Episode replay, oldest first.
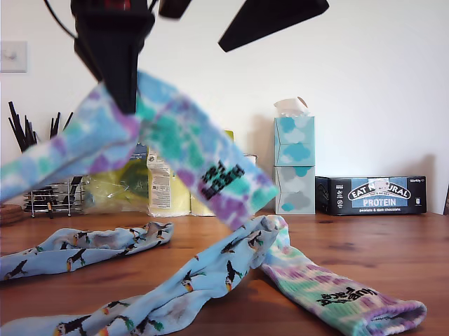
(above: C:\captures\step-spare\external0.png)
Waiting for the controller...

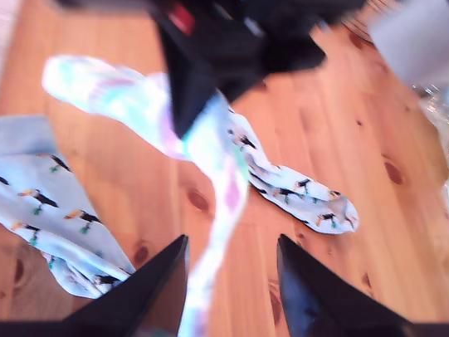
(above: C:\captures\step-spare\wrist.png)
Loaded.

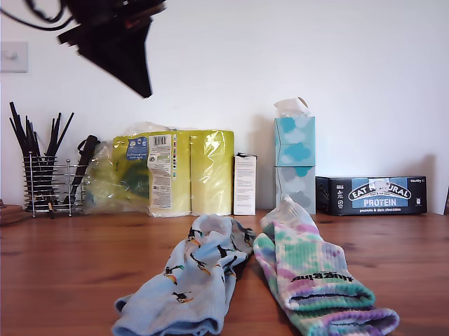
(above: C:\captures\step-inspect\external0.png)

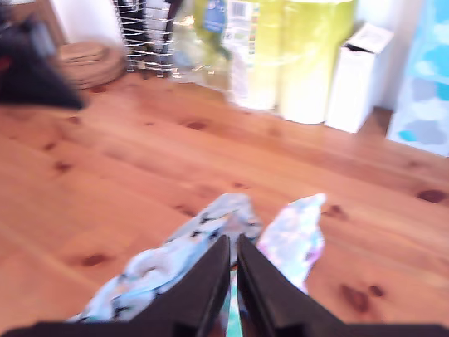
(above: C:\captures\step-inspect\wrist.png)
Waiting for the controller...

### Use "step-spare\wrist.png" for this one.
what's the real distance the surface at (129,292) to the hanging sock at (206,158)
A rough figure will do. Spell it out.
twelve centimetres

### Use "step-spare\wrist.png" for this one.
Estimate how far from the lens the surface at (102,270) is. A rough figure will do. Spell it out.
thirty-one centimetres

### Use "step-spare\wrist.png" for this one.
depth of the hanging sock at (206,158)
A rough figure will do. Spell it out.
twenty centimetres

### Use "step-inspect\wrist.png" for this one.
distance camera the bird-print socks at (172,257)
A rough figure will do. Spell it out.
forty centimetres

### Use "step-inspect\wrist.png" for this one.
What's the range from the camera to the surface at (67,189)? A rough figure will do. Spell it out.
fifty-seven centimetres

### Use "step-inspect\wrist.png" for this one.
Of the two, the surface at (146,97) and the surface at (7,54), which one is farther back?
the surface at (146,97)

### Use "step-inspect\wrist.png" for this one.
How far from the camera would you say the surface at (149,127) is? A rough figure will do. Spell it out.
seventy-one centimetres

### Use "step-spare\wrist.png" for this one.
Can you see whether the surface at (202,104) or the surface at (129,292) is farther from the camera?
the surface at (202,104)

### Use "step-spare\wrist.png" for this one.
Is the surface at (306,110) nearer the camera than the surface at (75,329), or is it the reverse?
the surface at (75,329)

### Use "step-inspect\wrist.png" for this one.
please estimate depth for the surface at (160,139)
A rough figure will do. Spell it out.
sixty-seven centimetres

